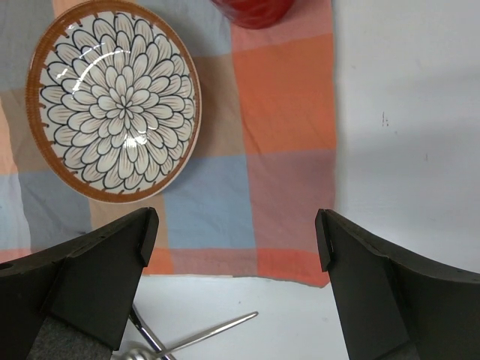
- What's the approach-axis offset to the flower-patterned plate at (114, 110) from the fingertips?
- 189 mm.
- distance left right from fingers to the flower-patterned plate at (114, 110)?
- Left by 145 mm.
